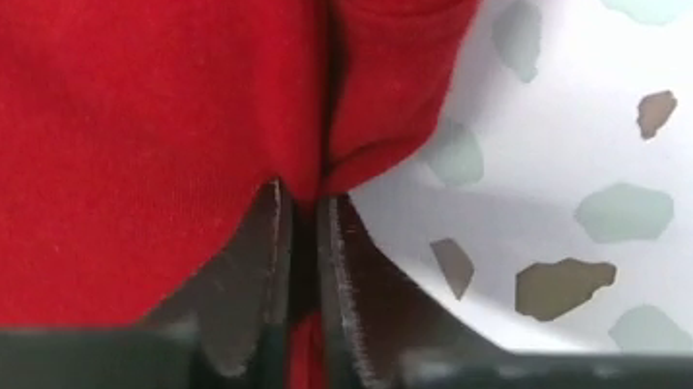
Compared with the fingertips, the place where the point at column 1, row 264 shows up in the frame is lower.
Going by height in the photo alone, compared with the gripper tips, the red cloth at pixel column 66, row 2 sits higher.
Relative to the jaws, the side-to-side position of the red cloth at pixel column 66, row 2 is 4.4 centimeters to the left.
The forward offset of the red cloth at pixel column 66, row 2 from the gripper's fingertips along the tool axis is 2.3 centimeters.
